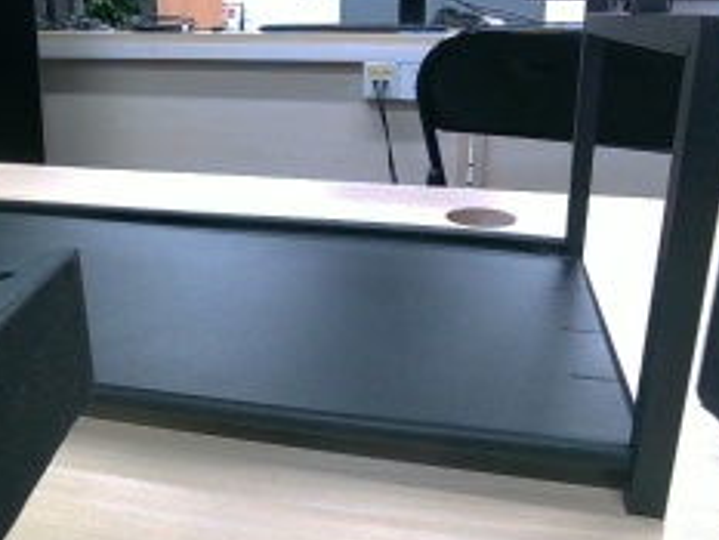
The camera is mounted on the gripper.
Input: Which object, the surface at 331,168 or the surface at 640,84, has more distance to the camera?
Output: The surface at 331,168.
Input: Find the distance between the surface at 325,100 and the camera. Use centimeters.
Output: About 163 cm.
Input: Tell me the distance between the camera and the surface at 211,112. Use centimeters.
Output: About 170 cm.
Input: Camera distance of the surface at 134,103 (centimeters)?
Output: About 173 cm.
